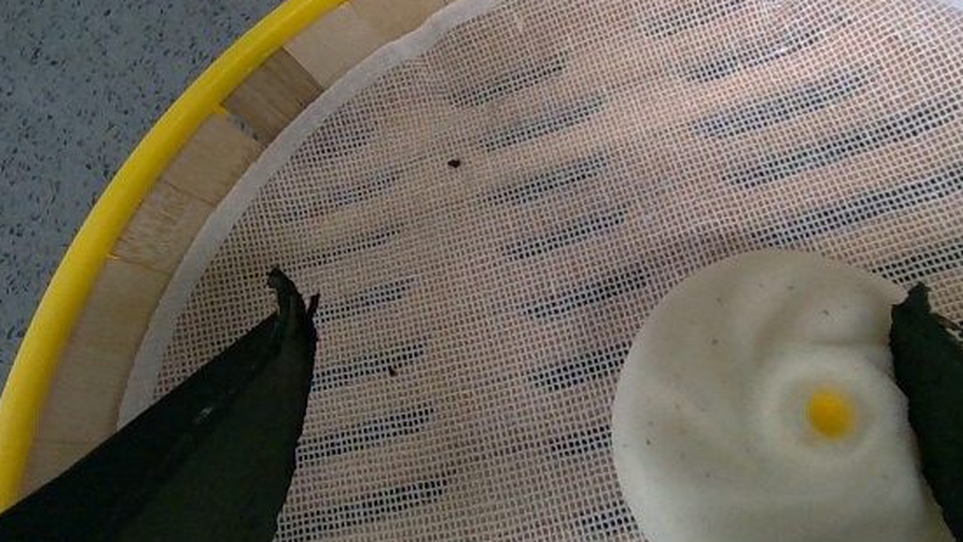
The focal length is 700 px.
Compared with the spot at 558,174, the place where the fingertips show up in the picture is lower.
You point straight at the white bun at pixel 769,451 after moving 2.2 cm to the right and 0.8 cm down.
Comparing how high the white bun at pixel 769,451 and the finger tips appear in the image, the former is lower.
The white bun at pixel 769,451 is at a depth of 9.2 cm.
